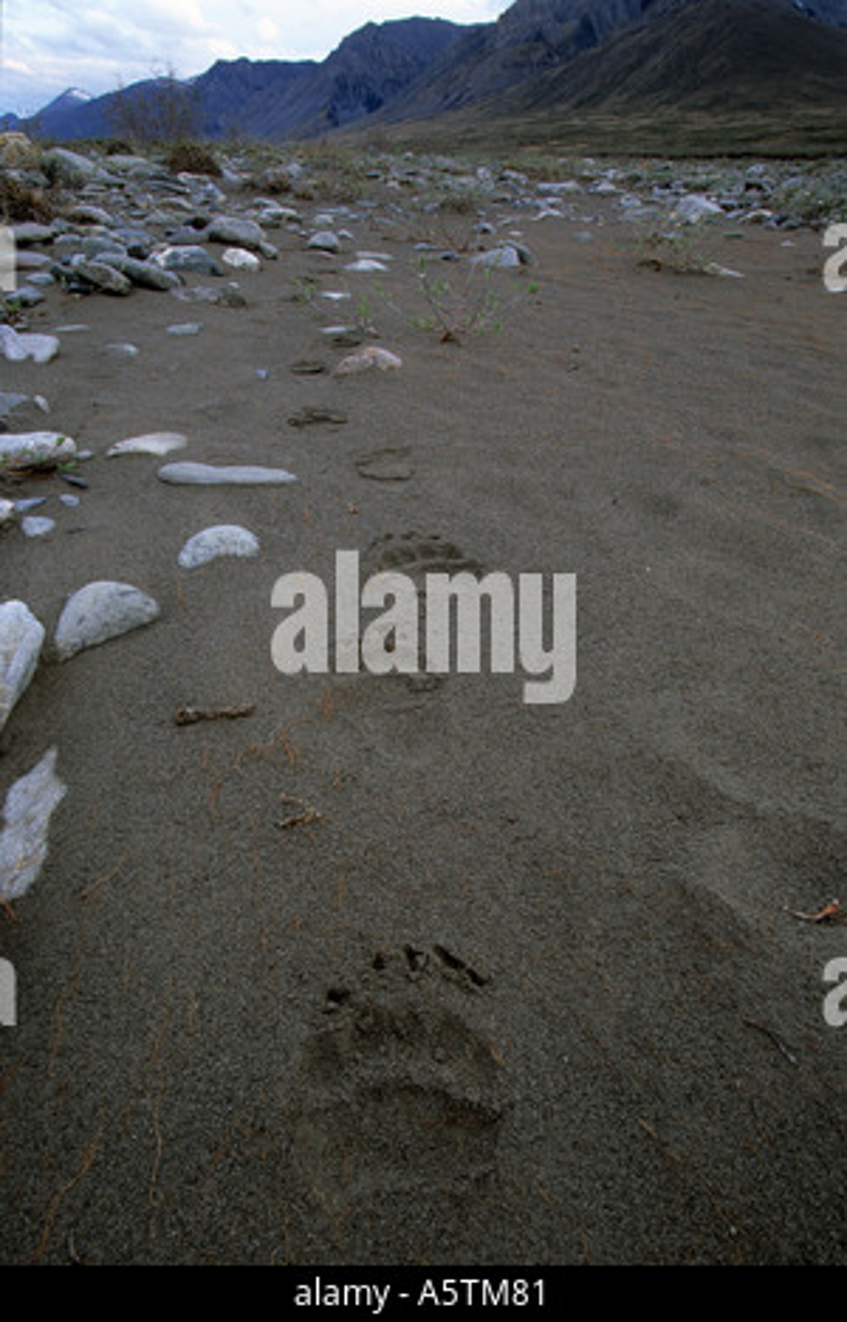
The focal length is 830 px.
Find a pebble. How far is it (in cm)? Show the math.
Position in the image: (221, 475)
Edge pixels: (159, 473), (295, 478)
Span in pixels = sqrt((295 - 159)^2 + (478 - 473)^2) = 136 px
Real span: about 23.0 cm
Distance from the camera = focal length * real span / span in pixels = 830 * 23.0 / 136 = 140.4 cm
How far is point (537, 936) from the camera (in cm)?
76.2
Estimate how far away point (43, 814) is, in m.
0.86
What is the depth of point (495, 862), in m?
0.82
